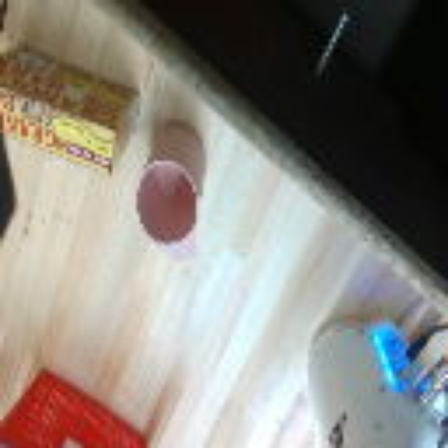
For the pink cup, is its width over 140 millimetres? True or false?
false
